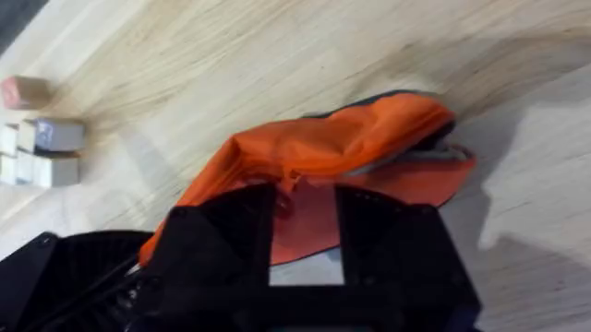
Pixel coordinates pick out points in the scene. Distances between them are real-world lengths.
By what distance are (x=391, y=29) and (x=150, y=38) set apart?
0.224m

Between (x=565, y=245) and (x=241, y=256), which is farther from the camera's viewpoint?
(x=565, y=245)

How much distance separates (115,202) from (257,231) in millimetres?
275

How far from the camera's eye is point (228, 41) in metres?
0.284

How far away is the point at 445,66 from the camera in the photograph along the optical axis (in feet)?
0.718

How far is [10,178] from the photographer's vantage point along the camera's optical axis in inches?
14.69

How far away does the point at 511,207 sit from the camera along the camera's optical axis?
8.27 inches

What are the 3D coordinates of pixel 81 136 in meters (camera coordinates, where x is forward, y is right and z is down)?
(0.364, -0.236, -0.028)

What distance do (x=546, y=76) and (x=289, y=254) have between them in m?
0.194

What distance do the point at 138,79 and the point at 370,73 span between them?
225 millimetres

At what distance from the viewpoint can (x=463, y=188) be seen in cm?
22.0

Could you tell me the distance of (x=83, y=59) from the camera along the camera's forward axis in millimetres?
357

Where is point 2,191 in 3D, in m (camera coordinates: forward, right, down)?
(0.436, -0.385, 0.039)

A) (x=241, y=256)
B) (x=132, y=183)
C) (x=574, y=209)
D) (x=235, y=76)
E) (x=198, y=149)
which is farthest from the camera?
(x=132, y=183)

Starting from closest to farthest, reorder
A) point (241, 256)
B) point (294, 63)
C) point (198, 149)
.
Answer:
point (241, 256)
point (294, 63)
point (198, 149)

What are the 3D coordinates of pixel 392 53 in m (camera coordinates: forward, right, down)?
(0.232, 0.064, -0.074)

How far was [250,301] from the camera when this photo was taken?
0.319 feet

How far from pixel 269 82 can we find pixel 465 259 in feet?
0.629

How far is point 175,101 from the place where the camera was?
0.311 metres

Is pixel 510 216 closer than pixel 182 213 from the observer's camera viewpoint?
No

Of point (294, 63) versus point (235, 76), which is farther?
point (235, 76)

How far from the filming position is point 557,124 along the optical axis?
19.7 cm

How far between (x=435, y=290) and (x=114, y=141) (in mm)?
342
